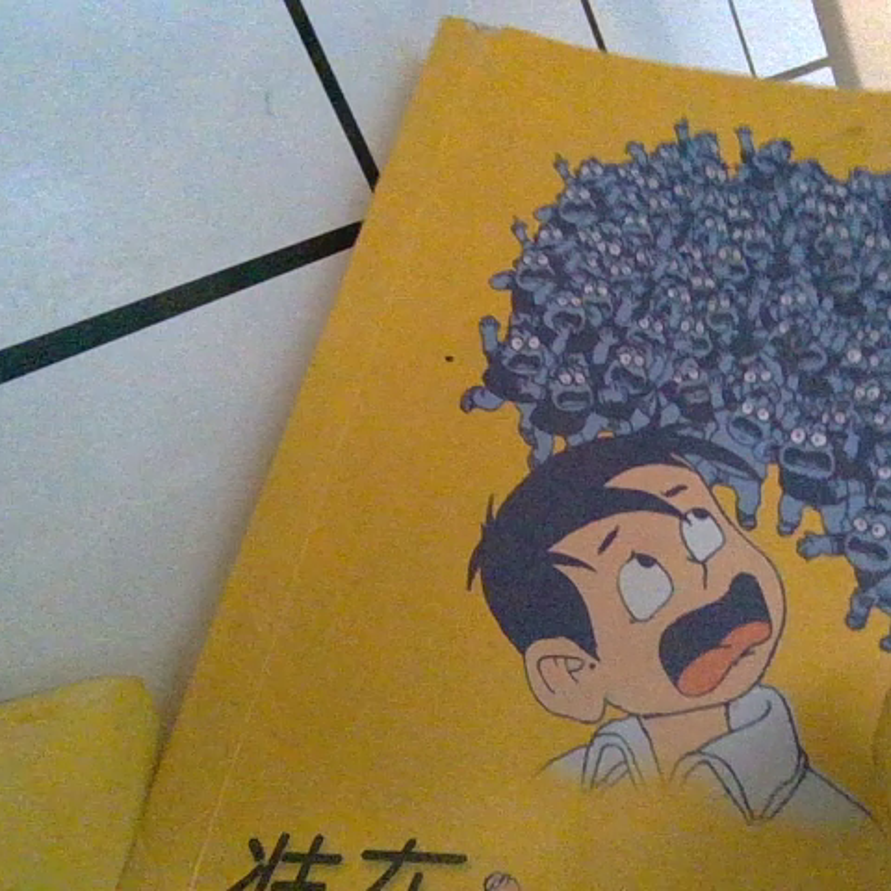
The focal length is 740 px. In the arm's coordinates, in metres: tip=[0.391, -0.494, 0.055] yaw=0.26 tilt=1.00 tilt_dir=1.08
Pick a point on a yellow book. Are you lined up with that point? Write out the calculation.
Yellow book: pixel (658, 464)
Going straight down, the gripper lands at: (448, 707)
Error right in the picture ~ 0.027 m
Error up in the picture ~ 0.035 m
Picture right, in the arm's axes = (cos(yaw), sin(yaw)) = (cos(0.26), sin(0.26)) = (0.966, 0.257)
Picture up, in the arm's axes = (-sin(yaw), cos(yaw)) = (-0.257, 0.966)
Move = error right * picture right + error up * picture up = 0.027 * (0.966, 0.257) + 0.035 * (-0.257, 0.966) = (0.017, 0.041) m
Target = tip + move = (0.391, -0.494) + (0.017, 0.041) = (0.408, -0.453) m
Length of the move = sqrt(0.017**2 + 0.041**2) = 0.044 m
Lined up (within 0.02 m)? 0.044 >= 0.02, so no
